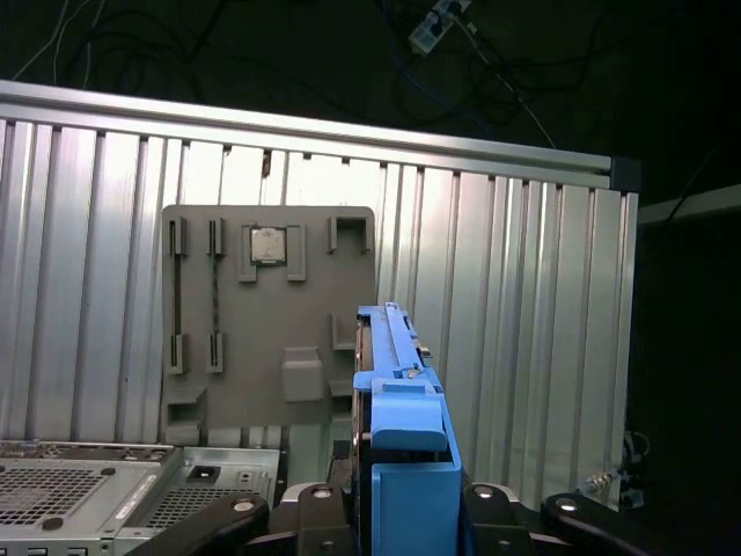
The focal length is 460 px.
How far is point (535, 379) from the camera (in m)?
0.498
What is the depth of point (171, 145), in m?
0.449
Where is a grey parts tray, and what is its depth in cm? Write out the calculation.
Position in the image: (266, 284)
Edge pixels: (268, 206), (268, 424)
Span in the image = 424 − 206 = 218 px
True span ≈ 21.5 cm
Depth = focal length × true span ÷ span in the image = 460 × 21.5 ÷ 218 = 45.4 cm
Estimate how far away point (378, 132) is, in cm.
47.7
